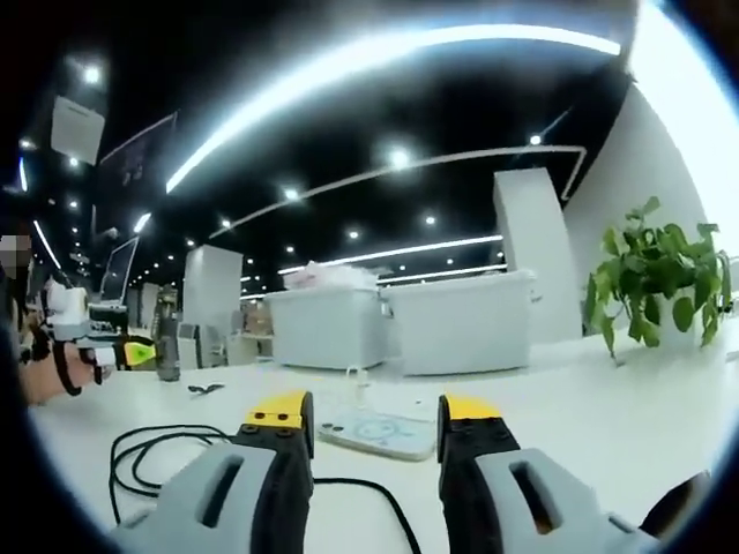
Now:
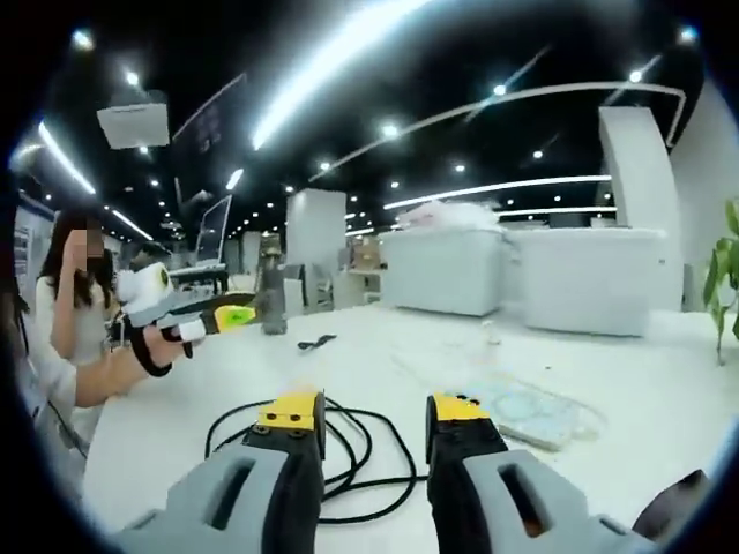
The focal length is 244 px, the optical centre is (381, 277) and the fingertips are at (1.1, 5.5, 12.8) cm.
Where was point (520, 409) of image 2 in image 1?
[381, 431]
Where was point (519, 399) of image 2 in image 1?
[380, 425]
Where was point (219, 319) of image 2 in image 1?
[128, 352]
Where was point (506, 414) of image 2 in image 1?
[365, 435]
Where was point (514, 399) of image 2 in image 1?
[376, 425]
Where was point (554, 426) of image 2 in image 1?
[418, 442]
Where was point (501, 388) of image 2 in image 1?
[365, 418]
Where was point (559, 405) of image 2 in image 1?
[422, 426]
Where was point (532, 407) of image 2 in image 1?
[392, 430]
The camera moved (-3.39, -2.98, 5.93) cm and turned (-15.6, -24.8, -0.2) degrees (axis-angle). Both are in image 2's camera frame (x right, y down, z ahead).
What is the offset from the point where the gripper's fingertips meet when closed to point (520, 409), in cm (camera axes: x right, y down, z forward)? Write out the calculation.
In image 1: (381, 431)
Lens distortion: too large to triangulate
Depth: about 20.2 cm
Right of the camera: about 14.8 cm
Down from the camera: about 14.1 cm
From the fingertips = (right, down, depth) - fingertips = (14.8, 14.1, 20.2) - (1.1, 5.5, 12.8) = (13.7, 8.6, 7.4) cm
Would closing now pinch that exact spot? no
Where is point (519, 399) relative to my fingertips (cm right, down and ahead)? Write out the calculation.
In image 1: (380, 425)
Lens distortion: too large to triangulate
Depth: about 21.9 cm
Right of the camera: about 15.5 cm
Down from the camera: about 13.9 cm
From the fingertips = (right, down, depth) - fingertips = (15.5, 13.9, 21.9) - (1.1, 5.5, 12.8) = (14.4, 8.4, 9.1) cm
Would closing now pinch that exact spot? no
